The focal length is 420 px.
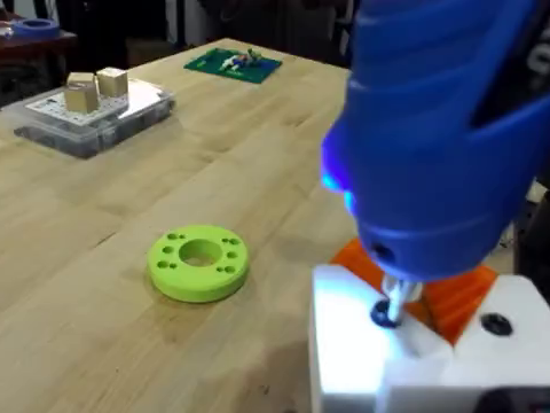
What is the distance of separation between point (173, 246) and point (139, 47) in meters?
2.150

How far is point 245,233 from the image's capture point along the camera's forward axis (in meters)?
0.437

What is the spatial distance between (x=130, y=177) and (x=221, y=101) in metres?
0.274

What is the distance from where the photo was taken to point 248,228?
445 millimetres

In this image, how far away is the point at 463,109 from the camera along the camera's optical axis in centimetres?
9.4

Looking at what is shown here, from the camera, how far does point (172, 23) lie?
237.0 cm

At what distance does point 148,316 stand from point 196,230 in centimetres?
9.5

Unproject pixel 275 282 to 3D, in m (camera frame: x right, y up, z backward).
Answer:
(0.001, -0.070, -0.383)

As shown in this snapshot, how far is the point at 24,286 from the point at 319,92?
617mm

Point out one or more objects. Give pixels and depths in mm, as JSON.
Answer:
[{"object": "screwdriver", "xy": [448, 126], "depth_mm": 96}]

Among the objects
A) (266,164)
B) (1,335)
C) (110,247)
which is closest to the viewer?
(1,335)

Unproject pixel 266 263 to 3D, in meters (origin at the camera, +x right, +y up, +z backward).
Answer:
(-0.008, -0.055, -0.404)

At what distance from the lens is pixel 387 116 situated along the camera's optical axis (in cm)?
10.3

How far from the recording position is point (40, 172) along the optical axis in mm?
491

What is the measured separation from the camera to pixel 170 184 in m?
0.500

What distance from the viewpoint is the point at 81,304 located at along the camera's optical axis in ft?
1.128

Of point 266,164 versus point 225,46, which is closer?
point 266,164

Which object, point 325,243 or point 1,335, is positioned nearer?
point 1,335
